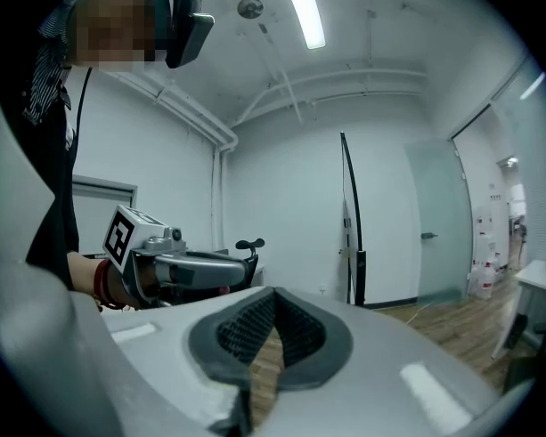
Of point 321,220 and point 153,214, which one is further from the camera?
point 321,220

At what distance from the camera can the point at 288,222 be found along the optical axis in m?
2.030

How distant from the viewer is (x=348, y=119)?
1.734 meters

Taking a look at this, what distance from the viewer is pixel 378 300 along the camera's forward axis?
1.455 metres

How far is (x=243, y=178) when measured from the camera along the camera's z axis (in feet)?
7.778

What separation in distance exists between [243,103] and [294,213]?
2.155 metres

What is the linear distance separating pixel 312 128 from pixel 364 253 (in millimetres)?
2217

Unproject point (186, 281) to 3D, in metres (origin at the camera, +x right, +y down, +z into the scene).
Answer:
(-0.091, 0.066, 0.120)

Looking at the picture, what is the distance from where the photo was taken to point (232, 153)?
2518mm

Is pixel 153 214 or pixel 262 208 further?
pixel 262 208

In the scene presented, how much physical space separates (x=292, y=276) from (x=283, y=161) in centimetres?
183.8

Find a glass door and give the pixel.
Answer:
(435, 234)

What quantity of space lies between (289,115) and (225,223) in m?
2.279

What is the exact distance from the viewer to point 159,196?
1.296 m

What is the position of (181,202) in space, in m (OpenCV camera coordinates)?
(-1.196, -0.214, 1.562)

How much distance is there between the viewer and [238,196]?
7.835 ft

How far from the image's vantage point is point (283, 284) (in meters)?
2.001

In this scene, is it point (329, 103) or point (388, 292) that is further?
point (329, 103)
